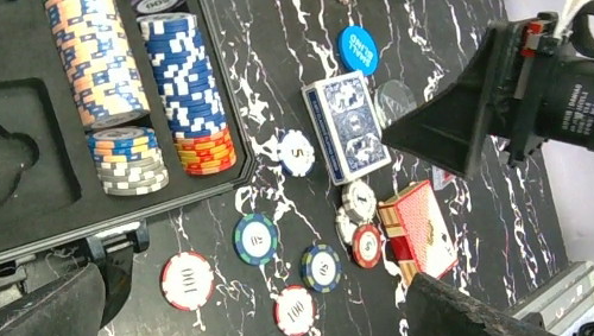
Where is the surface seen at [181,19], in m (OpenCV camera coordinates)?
(-0.069, -0.088, 0.310)

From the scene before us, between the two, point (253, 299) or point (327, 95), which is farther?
point (327, 95)

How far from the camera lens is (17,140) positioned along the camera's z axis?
0.859ft

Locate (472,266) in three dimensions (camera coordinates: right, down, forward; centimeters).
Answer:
(19.6, 11.2, 58.4)

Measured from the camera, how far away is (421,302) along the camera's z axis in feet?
0.433

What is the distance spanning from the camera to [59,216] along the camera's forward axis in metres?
0.249

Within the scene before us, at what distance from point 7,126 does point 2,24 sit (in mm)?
50

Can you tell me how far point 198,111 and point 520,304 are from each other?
1.693ft

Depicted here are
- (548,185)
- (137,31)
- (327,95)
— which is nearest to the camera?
(137,31)

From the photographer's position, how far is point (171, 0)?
323 mm

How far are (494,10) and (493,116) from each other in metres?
0.445

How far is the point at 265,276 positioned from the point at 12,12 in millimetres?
244

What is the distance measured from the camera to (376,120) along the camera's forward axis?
1.608ft

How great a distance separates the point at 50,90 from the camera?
26.0cm

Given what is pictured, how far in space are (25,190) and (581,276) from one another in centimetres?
76.4

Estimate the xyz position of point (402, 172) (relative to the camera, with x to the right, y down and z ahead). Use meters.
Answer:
(0.105, 0.006, 0.532)

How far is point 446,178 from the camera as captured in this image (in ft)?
1.861

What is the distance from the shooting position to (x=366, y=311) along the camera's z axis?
45.9 centimetres

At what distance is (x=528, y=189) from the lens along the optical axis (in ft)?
2.326

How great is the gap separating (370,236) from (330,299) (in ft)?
0.241

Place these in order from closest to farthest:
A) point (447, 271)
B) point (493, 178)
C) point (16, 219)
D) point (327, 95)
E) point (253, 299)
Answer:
point (16, 219) → point (253, 299) → point (327, 95) → point (447, 271) → point (493, 178)

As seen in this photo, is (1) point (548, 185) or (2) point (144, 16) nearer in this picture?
(2) point (144, 16)
